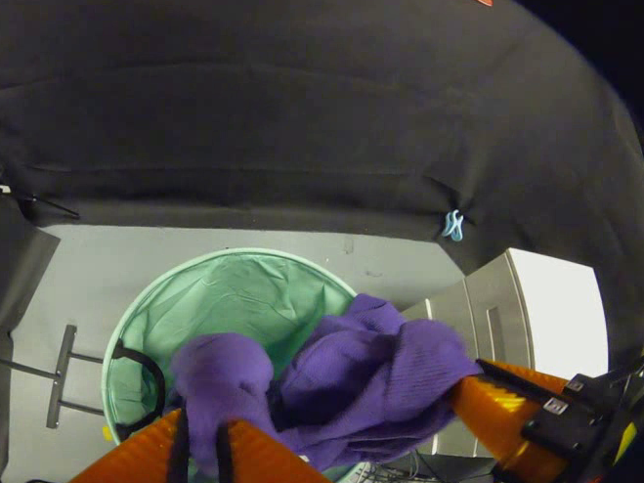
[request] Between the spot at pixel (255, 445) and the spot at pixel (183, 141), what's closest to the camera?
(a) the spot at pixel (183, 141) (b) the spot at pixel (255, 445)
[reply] b
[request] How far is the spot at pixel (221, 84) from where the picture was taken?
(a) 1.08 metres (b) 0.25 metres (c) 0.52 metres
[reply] c
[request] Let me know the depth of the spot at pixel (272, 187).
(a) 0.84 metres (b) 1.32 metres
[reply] a
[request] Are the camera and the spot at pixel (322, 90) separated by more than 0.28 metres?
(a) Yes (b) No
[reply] a
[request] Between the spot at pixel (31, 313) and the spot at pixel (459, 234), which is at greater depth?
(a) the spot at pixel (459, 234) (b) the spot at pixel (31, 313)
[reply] a
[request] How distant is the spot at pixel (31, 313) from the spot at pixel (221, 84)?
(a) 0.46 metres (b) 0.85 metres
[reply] b
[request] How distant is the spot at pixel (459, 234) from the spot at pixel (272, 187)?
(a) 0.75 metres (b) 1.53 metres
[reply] a
